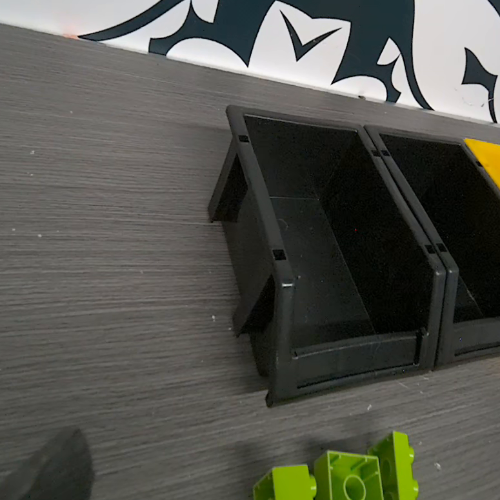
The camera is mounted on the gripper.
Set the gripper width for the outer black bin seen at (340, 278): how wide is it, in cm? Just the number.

13.1

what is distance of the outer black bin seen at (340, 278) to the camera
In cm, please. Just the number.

35.1

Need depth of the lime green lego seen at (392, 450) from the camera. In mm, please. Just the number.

241

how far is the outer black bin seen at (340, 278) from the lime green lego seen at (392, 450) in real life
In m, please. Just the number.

0.134

